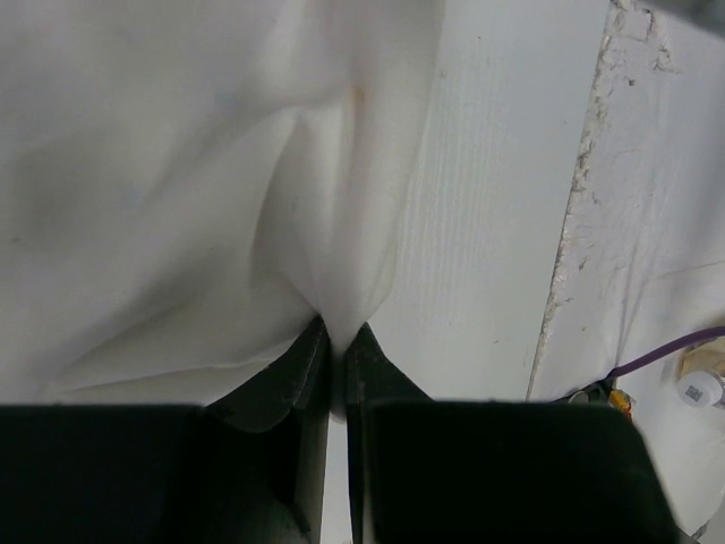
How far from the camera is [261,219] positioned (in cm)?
16.3

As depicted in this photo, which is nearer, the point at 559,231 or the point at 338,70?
the point at 338,70

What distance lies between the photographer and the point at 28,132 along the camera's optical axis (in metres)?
0.117

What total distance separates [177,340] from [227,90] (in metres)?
0.089

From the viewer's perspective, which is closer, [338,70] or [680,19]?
[338,70]

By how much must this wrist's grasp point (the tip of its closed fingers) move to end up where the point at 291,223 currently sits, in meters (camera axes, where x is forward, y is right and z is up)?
(0.017, -0.019, 0.038)

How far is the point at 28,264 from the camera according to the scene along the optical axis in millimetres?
127

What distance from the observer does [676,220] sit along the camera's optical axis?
33.7 centimetres

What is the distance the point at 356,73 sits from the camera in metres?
0.166

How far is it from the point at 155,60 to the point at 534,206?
0.193m

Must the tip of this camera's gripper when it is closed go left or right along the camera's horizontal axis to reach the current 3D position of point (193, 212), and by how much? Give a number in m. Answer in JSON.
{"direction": "left", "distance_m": 0.050}

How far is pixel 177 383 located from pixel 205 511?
0.137 m

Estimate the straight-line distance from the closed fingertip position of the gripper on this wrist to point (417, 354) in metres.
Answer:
0.088

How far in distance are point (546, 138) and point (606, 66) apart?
2.17 inches

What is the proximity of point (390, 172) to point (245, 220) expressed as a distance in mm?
64

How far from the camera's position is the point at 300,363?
0.103 m

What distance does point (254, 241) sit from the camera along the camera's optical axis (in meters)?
0.165

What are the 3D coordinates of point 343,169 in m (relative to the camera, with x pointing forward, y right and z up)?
(0.174, -0.006, 0.043)

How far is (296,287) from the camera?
16.9cm

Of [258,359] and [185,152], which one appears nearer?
[185,152]

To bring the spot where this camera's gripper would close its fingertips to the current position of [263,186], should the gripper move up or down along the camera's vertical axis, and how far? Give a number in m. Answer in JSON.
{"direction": "up", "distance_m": 0.050}

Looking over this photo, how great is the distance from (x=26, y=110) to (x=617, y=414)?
14.6 centimetres

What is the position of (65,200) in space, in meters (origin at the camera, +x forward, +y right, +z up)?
(0.128, -0.085, 0.023)

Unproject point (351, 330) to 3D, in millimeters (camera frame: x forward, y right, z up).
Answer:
(140, -2, -16)

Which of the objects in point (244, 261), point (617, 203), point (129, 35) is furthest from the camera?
point (617, 203)

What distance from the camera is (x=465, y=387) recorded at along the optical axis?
257 mm

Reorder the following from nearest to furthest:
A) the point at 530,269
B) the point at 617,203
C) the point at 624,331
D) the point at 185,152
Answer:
1. the point at 185,152
2. the point at 530,269
3. the point at 617,203
4. the point at 624,331
